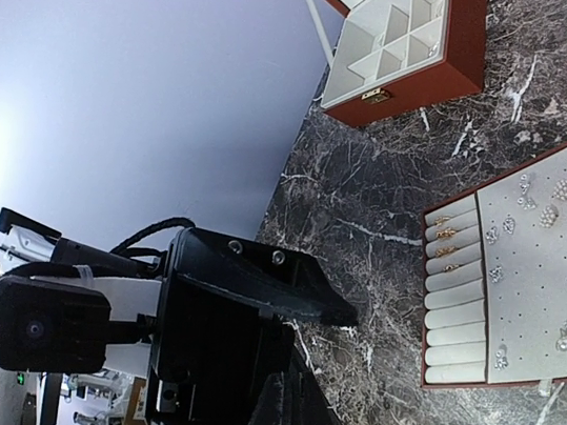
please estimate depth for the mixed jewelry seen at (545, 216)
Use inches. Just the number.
7.5

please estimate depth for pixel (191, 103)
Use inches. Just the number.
26.7

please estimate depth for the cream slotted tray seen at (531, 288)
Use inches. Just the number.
7.5

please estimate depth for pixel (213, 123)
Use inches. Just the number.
27.7

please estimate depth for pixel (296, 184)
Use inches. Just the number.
25.0

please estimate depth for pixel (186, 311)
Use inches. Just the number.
6.0

